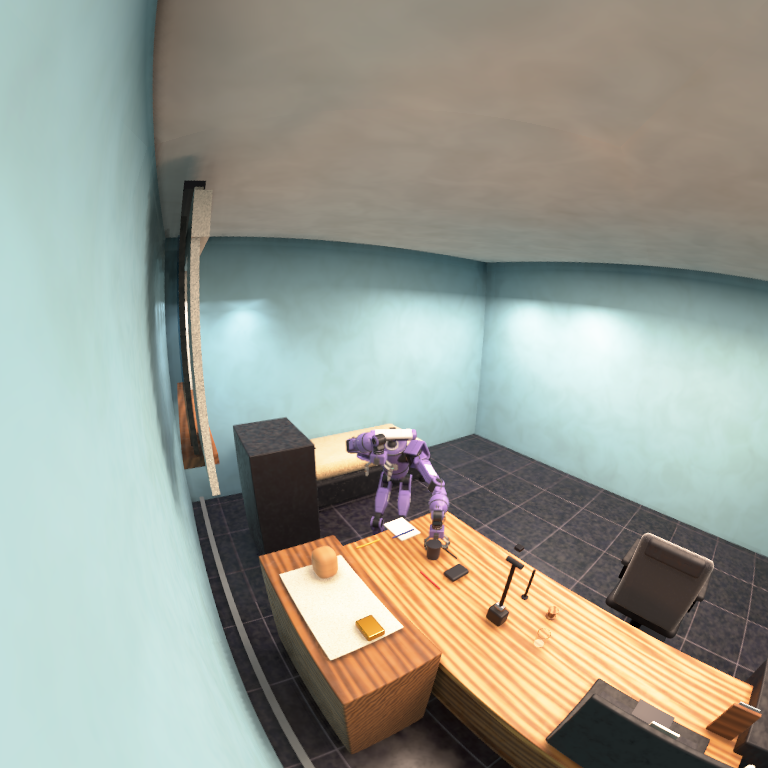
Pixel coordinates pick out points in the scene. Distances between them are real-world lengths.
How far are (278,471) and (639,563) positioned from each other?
2.502 metres

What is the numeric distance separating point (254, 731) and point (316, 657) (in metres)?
0.478

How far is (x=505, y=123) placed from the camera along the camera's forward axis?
3.113 ft

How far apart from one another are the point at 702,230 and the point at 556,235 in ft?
4.502

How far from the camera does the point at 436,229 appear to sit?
3.035m

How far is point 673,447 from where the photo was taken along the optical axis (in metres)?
3.129

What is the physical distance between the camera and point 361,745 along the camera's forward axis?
1151 millimetres

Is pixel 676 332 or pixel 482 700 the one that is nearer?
pixel 482 700

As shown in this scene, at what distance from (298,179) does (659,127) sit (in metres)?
1.722

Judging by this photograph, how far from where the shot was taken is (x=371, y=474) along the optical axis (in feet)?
12.744

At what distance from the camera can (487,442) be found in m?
5.635

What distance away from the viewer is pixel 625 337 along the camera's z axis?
141.22 inches

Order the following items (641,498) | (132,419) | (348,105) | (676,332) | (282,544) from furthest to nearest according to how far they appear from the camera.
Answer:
1. (641,498)
2. (676,332)
3. (282,544)
4. (348,105)
5. (132,419)

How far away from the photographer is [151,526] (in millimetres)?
660

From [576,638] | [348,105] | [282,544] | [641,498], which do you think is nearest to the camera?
[348,105]

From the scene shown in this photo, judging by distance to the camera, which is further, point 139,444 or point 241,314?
point 241,314

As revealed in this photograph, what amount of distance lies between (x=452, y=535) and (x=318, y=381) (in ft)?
8.391

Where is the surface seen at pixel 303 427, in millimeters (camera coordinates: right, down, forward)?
(-984, 532, 4182)

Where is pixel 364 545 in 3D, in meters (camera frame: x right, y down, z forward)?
(-0.125, 1.036, 2.084)

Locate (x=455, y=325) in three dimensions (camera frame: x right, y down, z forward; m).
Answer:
(1.088, -0.890, 5.206)

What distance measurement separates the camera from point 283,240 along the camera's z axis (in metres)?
3.529

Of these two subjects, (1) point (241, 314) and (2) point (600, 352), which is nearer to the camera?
(1) point (241, 314)

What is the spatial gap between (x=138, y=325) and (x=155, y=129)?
74.5 centimetres
